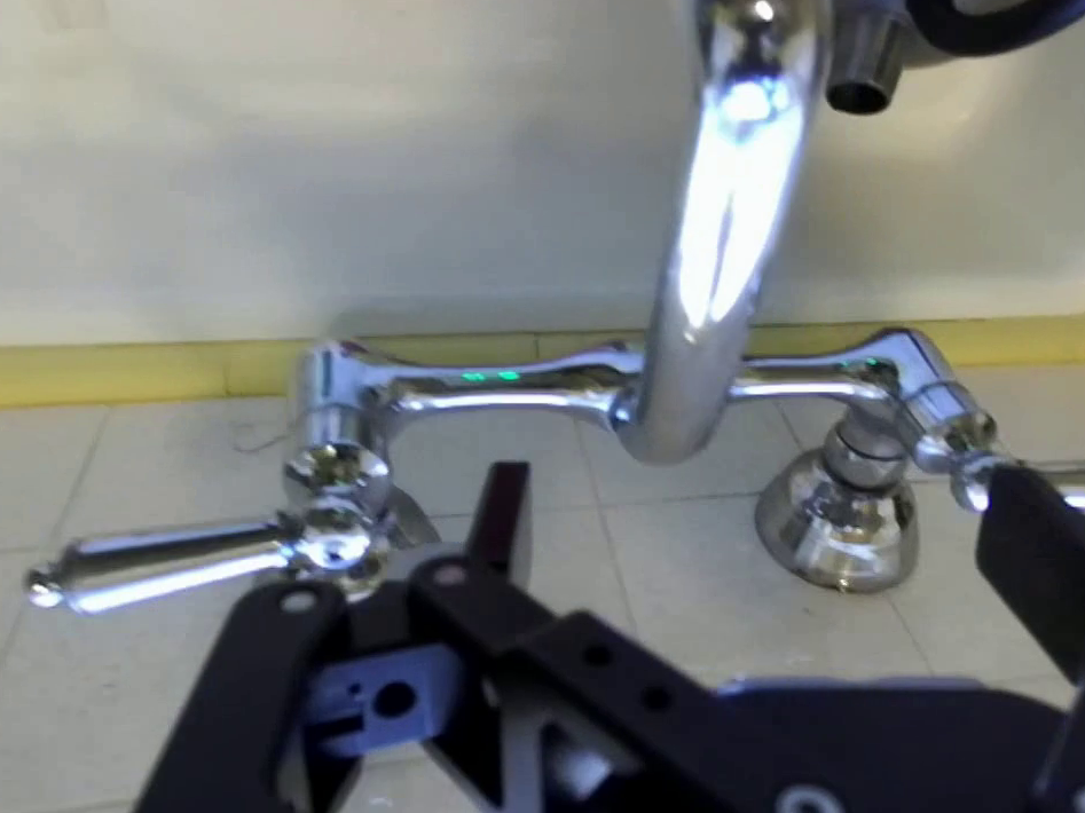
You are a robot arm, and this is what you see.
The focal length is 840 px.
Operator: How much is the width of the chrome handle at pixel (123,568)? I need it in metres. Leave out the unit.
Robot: 0.017
